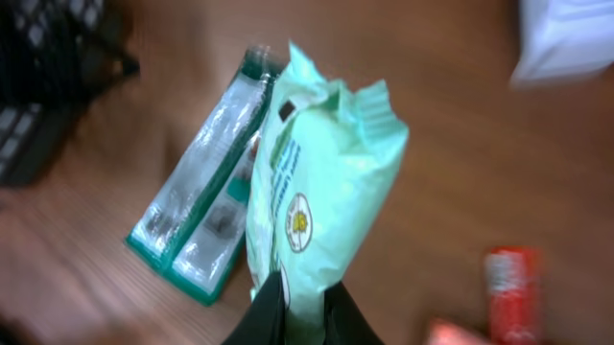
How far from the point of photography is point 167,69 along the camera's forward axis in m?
0.46

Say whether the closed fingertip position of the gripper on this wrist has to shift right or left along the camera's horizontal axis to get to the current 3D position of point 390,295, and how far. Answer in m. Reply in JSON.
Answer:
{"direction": "right", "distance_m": 0.090}

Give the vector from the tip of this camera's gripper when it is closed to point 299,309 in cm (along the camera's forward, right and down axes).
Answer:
(-1.5, -0.1, 0.1)

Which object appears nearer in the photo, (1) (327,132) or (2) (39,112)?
(1) (327,132)

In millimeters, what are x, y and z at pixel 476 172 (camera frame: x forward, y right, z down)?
(330, 184, 1)

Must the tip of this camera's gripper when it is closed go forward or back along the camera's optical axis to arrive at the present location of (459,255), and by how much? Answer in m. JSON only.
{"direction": "forward", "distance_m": 0.221}

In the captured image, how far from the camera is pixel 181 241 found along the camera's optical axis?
1.214 ft

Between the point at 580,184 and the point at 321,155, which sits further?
the point at 580,184

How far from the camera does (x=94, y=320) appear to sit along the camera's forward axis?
0.39 metres

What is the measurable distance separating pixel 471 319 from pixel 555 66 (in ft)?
0.87

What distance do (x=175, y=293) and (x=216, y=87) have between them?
0.891 ft

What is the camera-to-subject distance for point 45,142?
0.46 metres

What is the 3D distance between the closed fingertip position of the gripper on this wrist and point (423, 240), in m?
0.27

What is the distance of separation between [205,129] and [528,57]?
36.5cm

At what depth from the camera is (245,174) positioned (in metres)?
0.38

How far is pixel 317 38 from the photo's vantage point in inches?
16.27

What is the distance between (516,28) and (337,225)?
41.4 cm

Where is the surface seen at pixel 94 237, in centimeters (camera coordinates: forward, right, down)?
(41.7, -28.3, 8.8)

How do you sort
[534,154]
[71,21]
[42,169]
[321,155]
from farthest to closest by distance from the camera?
1. [42,169]
2. [71,21]
3. [534,154]
4. [321,155]

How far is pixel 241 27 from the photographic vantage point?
0.45m

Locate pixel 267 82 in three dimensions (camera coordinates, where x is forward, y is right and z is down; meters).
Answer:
(0.400, -0.047, -0.115)

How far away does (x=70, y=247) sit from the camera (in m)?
0.42

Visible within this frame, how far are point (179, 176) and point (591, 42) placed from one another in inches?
17.42

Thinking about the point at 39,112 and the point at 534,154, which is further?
the point at 39,112

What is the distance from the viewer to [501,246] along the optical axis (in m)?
0.31

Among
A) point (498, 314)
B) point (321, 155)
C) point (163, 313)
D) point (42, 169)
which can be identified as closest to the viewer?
point (321, 155)

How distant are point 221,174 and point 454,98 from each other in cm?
28.9
